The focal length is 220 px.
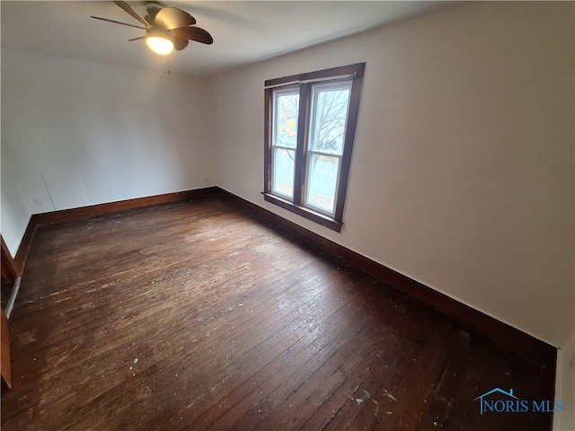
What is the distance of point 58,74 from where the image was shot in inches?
110

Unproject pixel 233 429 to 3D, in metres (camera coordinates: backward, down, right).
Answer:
(-1.12, 1.08, -0.27)

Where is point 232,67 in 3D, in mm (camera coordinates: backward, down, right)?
(-3240, -2143, -801)

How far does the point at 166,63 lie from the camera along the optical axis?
3.01 m

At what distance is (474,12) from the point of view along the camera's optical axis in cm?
138

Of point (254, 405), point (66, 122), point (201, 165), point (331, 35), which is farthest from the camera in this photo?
point (201, 165)

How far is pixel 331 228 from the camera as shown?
2.59 meters

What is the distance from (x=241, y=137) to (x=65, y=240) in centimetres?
266

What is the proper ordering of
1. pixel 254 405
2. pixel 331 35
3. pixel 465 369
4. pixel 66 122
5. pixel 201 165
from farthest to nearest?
pixel 201 165
pixel 66 122
pixel 331 35
pixel 465 369
pixel 254 405

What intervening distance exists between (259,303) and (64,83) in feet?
12.1

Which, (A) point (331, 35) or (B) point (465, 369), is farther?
(A) point (331, 35)

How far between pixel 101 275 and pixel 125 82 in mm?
2786

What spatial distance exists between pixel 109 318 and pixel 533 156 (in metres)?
3.05

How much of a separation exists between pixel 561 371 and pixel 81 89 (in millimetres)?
5357

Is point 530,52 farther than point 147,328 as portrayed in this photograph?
No

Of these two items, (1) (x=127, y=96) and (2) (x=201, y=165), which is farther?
(2) (x=201, y=165)

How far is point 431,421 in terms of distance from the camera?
1184 mm

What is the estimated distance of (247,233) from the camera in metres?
3.10

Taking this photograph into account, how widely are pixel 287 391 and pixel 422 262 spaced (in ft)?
4.81

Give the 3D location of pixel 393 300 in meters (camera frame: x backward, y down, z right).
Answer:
(-1.98, 0.75, 0.94)

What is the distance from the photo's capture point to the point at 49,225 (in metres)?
3.04

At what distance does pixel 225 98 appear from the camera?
3734 mm

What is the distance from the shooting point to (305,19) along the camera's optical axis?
166 cm
